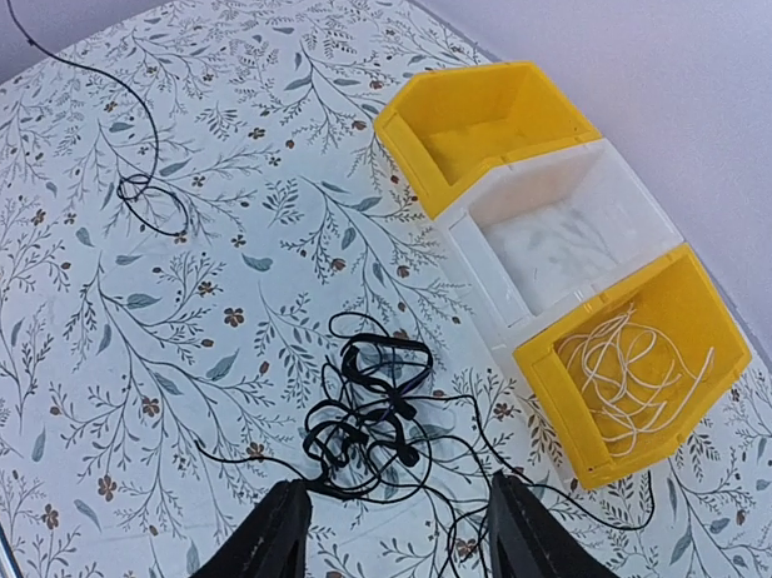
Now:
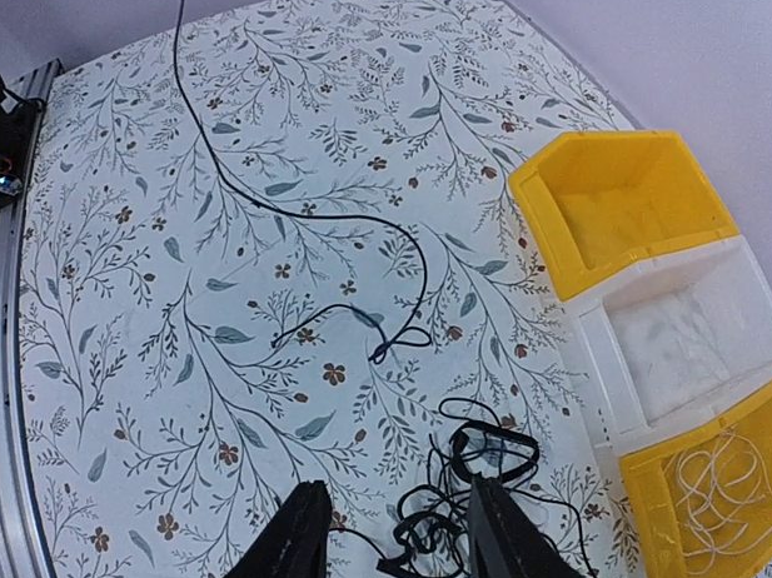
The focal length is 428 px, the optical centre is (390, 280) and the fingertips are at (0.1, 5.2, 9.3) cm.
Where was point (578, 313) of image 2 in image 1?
[448, 226]
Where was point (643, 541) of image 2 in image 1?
[559, 431]
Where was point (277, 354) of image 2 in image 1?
[182, 309]
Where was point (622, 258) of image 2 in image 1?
[479, 168]
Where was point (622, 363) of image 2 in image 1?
[497, 263]
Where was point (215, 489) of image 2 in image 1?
[144, 442]
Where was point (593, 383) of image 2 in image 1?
[475, 288]
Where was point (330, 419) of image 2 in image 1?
[236, 357]
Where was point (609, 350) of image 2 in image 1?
[482, 254]
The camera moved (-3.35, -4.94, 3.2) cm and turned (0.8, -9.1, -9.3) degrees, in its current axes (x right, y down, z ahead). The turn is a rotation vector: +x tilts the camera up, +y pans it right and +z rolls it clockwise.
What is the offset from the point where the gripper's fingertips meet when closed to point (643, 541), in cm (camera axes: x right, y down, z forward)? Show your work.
Same point in image 1: (559, 431)
Lens distortion: too large to triangulate
Estimated depth: about 22.1 cm
Right of the camera: about 17.5 cm
Down from the camera: about 18.0 cm
From the fingertips = (right, down, depth) - fingertips = (17.5, 18.0, 22.1) - (0.1, 5.2, 9.3) = (17.4, 12.8, 12.8) cm
If I closed now, would that point be between the fingertips? no
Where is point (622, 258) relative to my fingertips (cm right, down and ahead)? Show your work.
Same point in image 1: (479, 168)
Lens distortion: large, but it has little effect on this depth
Without the rotation = (479, 168) rotated by (-0.8, 9.1, 9.3) degrees = (570, 191)
Parallax in y = 191 - 258 = -67 px
Pixels from centre = 191 - 280 = -89 px
Depth = (focal length * move down - pixels from centre * move ahead) / parallax = (428 * (-4.94) - (-89) * 3.2) / (-67) = (-2114.32 - (-284.8)) / (-67) = -1829.52 / (-67) = 27.3 cm
Right of the camera: about 16.5 cm
Down from the camera: about -1.5 cm
From the fingertips = (right, down, depth) - fingertips = (16.5, -1.5, 27.3) - (0.1, 5.2, 9.3) = (16.4, -6.7, 18.0) cm
If I closed now, would that point be between the fingertips? no
